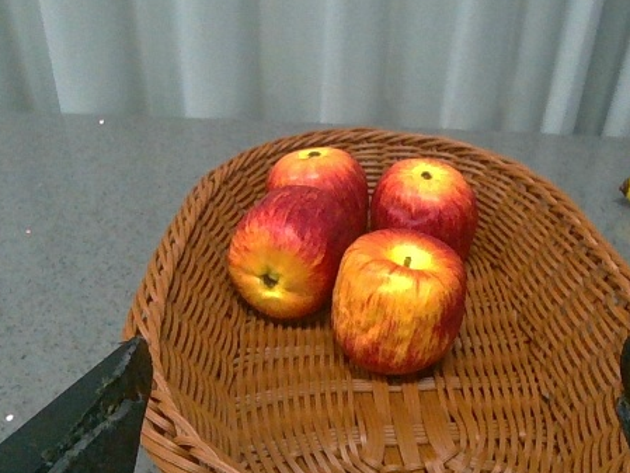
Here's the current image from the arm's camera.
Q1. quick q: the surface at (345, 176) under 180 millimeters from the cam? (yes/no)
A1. no

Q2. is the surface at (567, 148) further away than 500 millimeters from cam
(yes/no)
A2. yes

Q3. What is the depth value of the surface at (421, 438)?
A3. ~254 millimeters

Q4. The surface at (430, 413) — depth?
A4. ~265 millimeters

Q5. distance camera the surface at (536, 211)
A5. ~352 millimeters

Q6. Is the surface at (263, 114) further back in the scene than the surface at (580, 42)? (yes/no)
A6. yes

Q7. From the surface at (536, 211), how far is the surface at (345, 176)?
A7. ~123 millimeters

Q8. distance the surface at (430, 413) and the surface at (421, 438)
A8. ~15 millimeters

